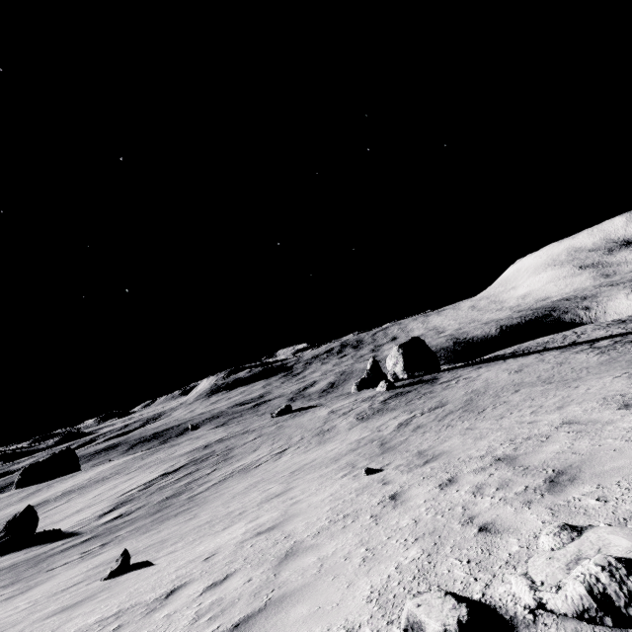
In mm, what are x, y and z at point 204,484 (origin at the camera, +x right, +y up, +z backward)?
(-6883, -10431, -19578)

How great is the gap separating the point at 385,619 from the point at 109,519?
2248 centimetres

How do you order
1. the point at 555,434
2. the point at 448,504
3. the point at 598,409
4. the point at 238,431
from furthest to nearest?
the point at 238,431 > the point at 598,409 > the point at 555,434 > the point at 448,504

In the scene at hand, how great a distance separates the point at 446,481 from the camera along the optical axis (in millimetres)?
5762

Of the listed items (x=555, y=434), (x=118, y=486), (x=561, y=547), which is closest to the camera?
(x=561, y=547)

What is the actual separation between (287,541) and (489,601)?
4363 mm

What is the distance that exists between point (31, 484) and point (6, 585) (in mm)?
86503

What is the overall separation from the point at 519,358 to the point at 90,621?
39.2 m

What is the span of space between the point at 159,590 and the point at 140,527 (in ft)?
34.1

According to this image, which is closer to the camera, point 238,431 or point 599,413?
point 599,413

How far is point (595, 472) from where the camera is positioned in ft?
12.6

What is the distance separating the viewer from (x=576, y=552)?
2.17m

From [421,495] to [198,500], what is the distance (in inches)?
553

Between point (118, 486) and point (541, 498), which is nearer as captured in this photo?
point (541, 498)

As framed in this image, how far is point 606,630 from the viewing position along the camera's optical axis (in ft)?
5.63

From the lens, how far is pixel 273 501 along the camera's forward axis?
34.8 ft

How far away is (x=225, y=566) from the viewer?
18.5 feet

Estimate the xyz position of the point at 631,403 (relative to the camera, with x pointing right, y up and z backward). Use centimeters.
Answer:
(646, -179, -647)

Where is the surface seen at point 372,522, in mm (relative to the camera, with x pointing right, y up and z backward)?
(905, -3299, -5039)

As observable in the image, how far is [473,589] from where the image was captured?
249 cm

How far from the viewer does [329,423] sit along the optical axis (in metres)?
26.6

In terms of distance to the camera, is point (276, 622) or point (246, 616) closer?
point (276, 622)

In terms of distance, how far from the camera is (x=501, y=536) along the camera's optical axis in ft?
10.3
